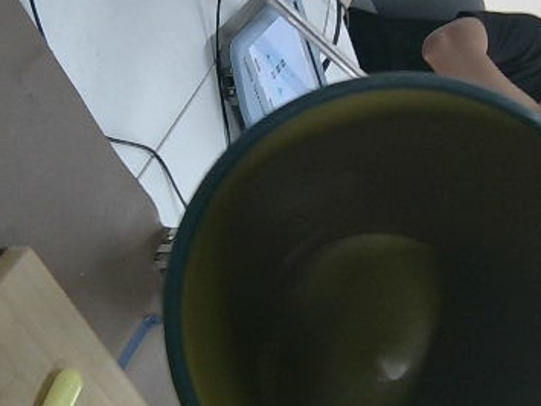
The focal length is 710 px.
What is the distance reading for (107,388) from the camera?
0.477m

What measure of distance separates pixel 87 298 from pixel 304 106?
1.257 ft

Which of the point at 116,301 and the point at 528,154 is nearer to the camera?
the point at 528,154

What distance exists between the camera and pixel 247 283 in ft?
0.547

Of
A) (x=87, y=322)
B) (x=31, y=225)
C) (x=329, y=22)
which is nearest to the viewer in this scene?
(x=31, y=225)

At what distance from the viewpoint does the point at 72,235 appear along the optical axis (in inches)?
18.77

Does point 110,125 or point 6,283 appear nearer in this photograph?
point 6,283

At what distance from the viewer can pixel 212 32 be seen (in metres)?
0.831

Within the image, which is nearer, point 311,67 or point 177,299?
point 177,299

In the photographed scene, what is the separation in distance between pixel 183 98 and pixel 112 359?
0.366 m

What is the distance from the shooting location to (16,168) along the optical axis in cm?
43.8

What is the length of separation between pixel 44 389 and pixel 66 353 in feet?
0.080

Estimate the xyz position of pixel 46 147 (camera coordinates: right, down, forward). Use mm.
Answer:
(-140, -35, 460)

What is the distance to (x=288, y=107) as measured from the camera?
132 millimetres

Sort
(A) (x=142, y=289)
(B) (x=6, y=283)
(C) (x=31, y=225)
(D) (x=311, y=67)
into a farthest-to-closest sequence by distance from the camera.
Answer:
(D) (x=311, y=67) > (A) (x=142, y=289) > (C) (x=31, y=225) > (B) (x=6, y=283)

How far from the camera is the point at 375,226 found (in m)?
0.189

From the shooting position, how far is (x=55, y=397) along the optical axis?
1.412 feet

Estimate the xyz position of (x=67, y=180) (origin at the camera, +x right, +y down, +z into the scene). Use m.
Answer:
(-0.131, -0.015, 0.474)

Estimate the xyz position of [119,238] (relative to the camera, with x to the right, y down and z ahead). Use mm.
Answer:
(-106, 25, 516)

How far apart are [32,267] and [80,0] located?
1.013ft

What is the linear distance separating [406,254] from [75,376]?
1.008 ft

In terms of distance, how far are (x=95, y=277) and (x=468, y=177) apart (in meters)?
0.375

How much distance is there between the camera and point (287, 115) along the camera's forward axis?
13.1 cm
